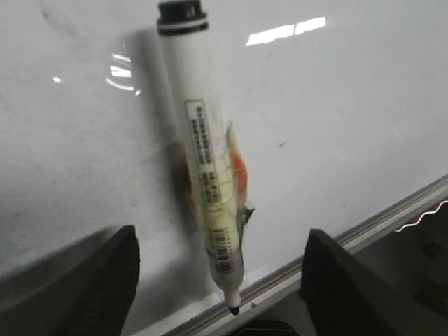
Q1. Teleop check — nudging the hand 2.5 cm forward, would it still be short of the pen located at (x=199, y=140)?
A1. No

